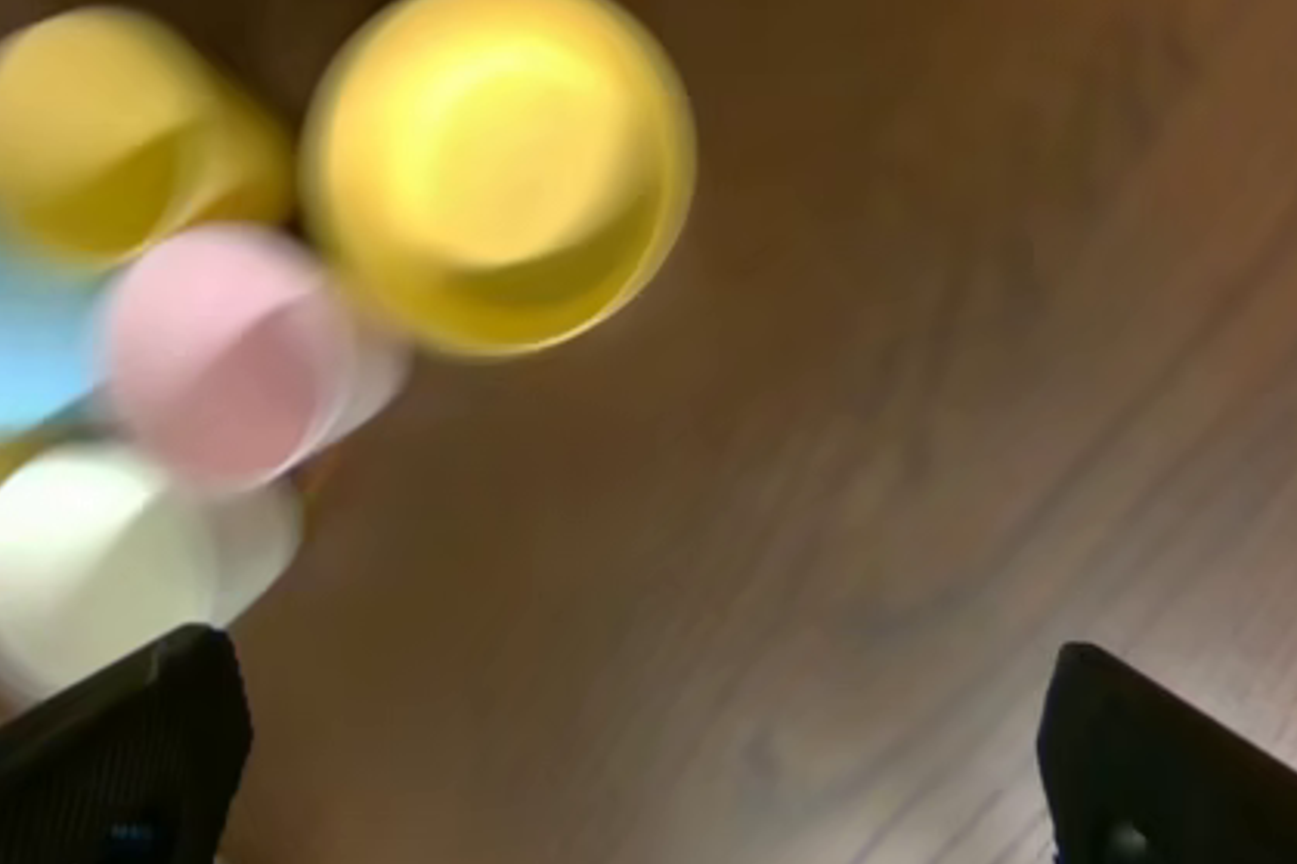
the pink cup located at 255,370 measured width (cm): 8
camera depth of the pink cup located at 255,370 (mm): 297
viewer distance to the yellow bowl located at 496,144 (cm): 36
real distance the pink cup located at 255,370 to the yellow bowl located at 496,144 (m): 0.12
